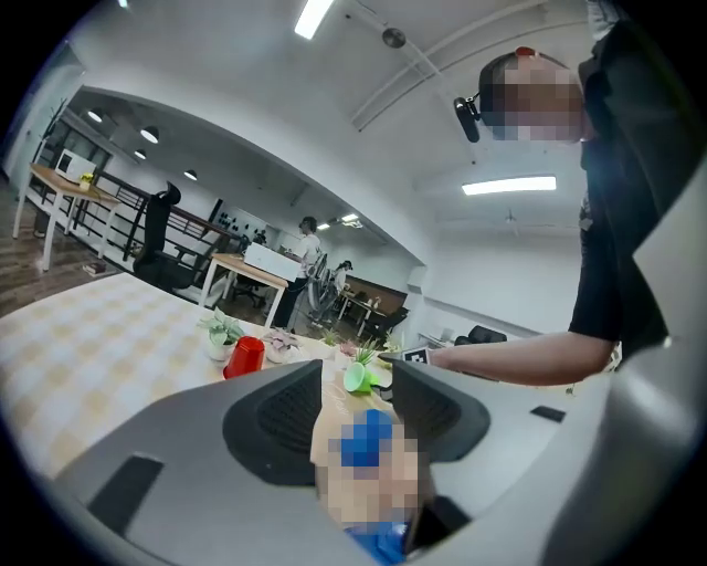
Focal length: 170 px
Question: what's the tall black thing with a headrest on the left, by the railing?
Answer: an office chair

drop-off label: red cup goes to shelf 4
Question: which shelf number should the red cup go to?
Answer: shelf 4

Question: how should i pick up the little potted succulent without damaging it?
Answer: grip the pot, not the leaves

Question: Which of the red cup at (245, 356) and point (248, 301) is at the front, depth-wise? Answer in JSON.
Answer: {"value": "red cup at (245, 356)"}

Question: Work out whether point (309, 331) or point (384, 316) is the more distant one. Answer in JSON.
Answer: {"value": "point (384, 316)"}

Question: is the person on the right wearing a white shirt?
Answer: no, it's dark

